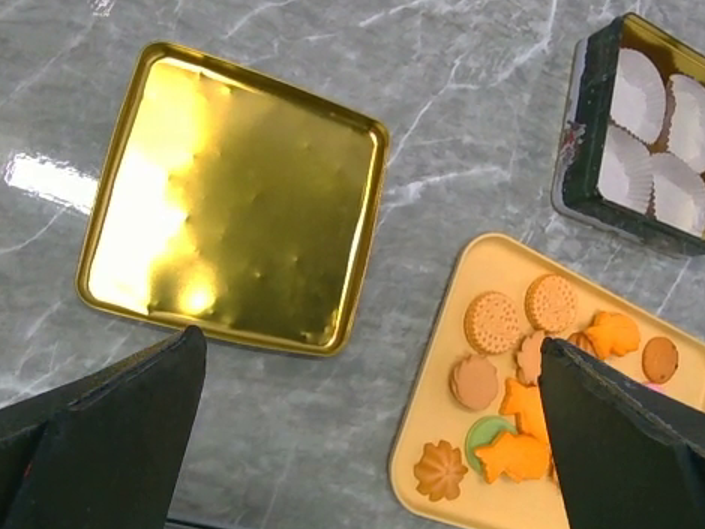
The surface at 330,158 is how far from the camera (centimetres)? It's roughly 42.4 cm from the lens.
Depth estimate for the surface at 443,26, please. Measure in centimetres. Close to 47.3 cm.
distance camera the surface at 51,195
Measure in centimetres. Roughly 36.2 cm.
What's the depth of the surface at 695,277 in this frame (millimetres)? That's 551 mm.
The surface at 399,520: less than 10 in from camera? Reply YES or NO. NO.
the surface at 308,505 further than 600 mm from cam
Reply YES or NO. NO.
